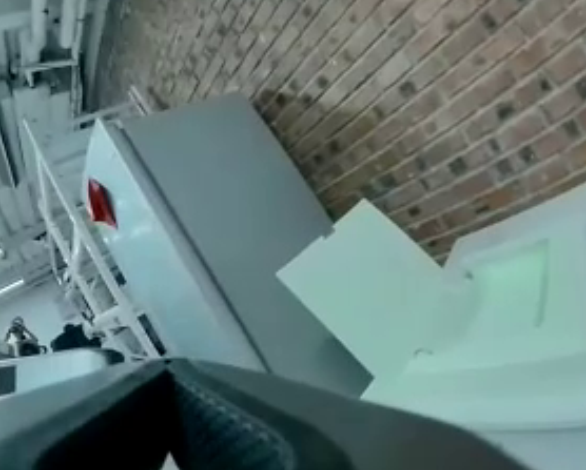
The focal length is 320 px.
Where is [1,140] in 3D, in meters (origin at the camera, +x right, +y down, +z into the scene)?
(-2.011, -0.673, 1.534)

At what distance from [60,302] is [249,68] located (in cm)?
368.5

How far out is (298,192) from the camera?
1.036m

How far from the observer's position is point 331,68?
0.904 meters

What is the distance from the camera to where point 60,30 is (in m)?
1.164

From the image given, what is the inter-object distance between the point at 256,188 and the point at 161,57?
91.4cm

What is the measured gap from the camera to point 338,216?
1.155 m

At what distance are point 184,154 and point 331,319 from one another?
22.14 inches

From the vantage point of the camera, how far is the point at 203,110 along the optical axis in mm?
901

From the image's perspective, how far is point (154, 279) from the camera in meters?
0.846

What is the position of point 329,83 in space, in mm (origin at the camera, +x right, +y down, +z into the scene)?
(131, -444, 932)

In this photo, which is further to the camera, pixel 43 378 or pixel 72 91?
pixel 72 91

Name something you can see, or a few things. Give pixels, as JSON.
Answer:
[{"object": "folder", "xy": [525, 298]}]

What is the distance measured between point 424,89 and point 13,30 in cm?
220.9

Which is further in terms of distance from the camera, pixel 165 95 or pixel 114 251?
pixel 165 95

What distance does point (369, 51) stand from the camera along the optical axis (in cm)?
82.2

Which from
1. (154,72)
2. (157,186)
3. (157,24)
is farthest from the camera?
(154,72)

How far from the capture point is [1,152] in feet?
5.470
